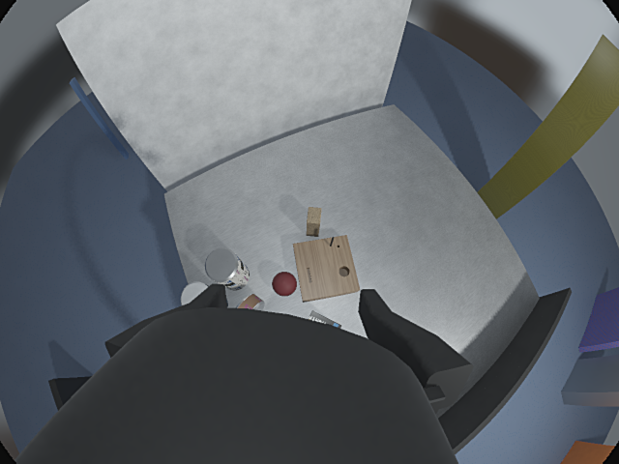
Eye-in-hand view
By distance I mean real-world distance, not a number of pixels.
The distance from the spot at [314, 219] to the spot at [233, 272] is 21 cm.
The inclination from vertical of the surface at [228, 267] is 89 degrees.
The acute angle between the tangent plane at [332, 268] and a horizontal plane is 0 degrees.
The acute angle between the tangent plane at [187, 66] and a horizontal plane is 90 degrees.
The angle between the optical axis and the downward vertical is 23 degrees.
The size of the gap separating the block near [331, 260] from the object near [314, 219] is 2 cm.
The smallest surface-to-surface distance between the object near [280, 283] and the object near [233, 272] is 6 cm.
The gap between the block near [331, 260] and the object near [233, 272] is 12 cm.
